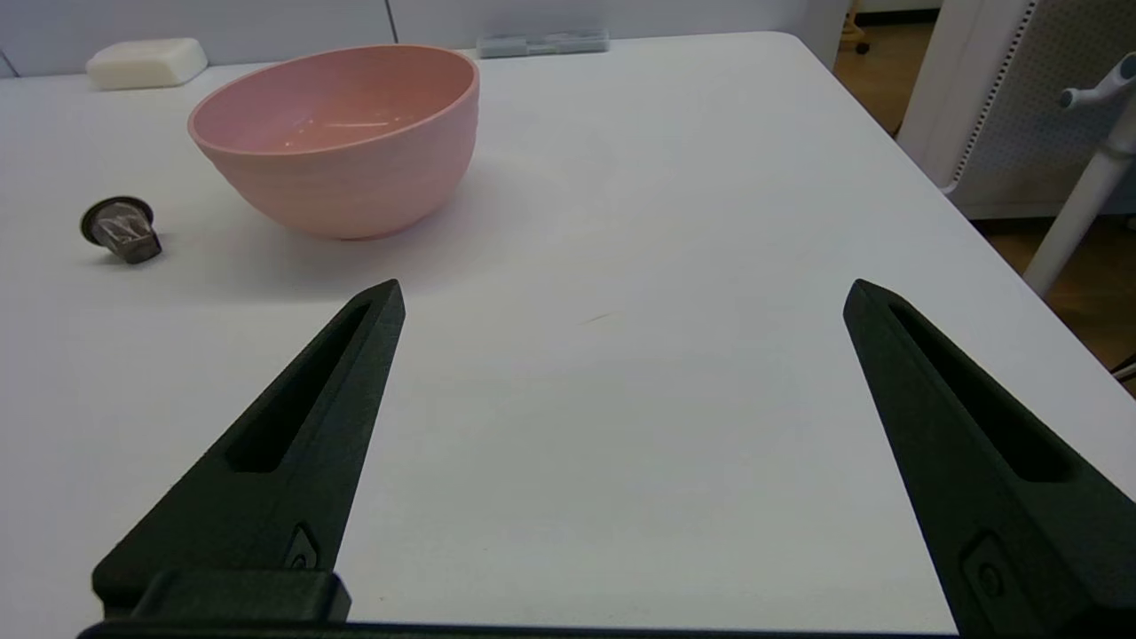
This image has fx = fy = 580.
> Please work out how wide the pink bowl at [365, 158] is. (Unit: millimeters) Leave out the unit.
140
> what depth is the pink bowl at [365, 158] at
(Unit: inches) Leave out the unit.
11.5
